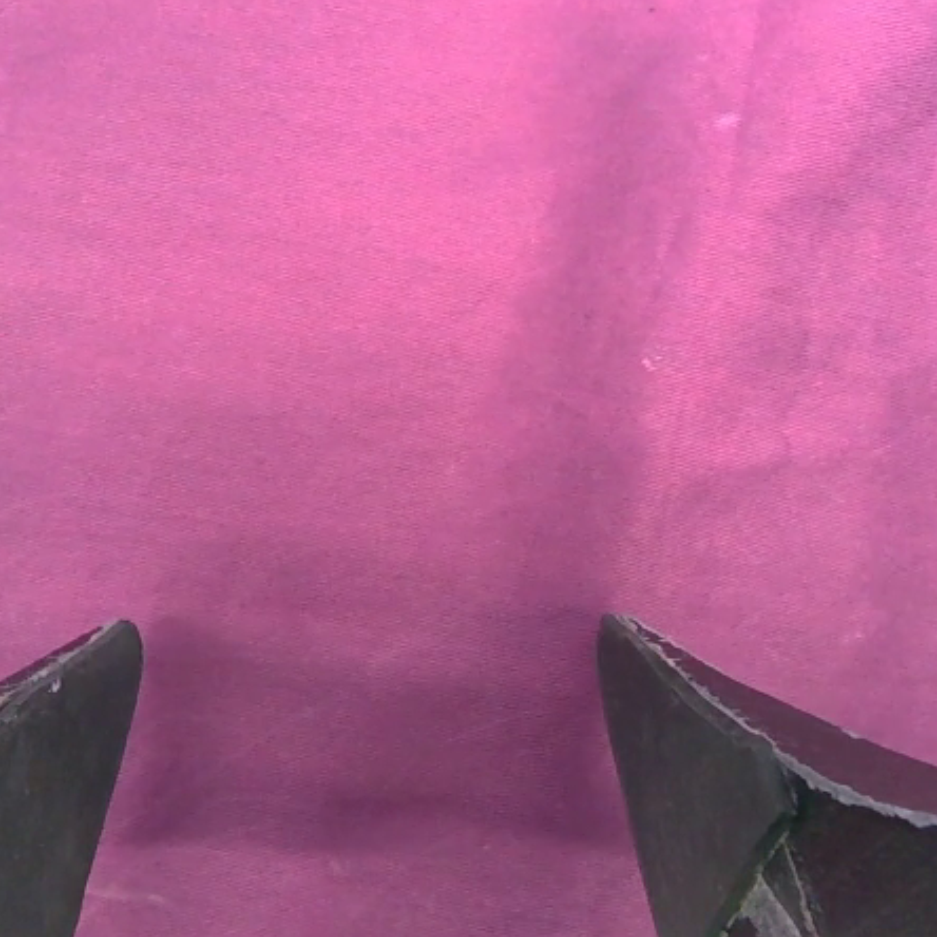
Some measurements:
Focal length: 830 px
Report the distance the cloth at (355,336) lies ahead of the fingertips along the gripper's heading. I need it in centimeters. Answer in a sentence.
The approach-axis offset between the TCP and the cloth at (355,336) is 5.6 centimeters.
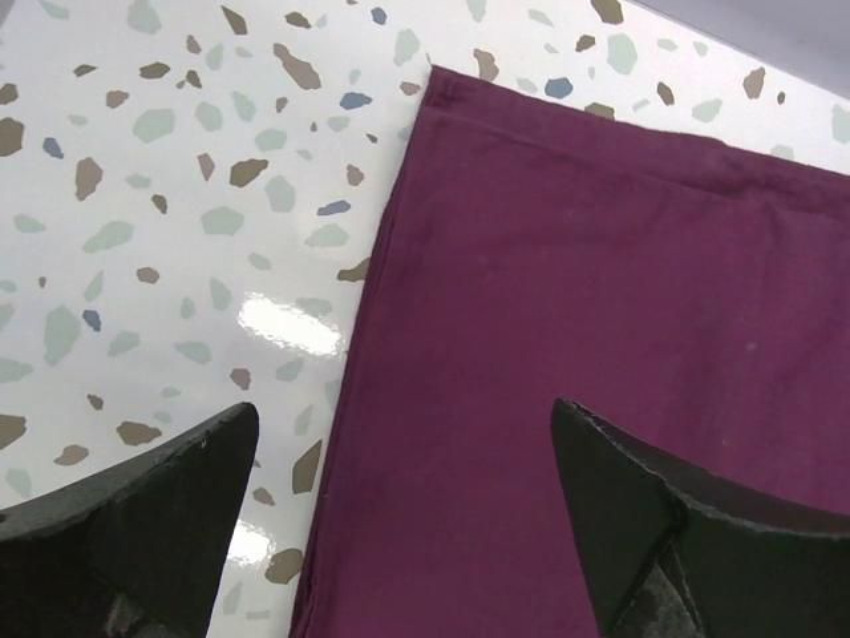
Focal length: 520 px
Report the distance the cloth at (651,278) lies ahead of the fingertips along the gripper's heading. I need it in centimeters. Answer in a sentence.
The approach-axis offset between the TCP and the cloth at (651,278) is 11.5 centimeters.
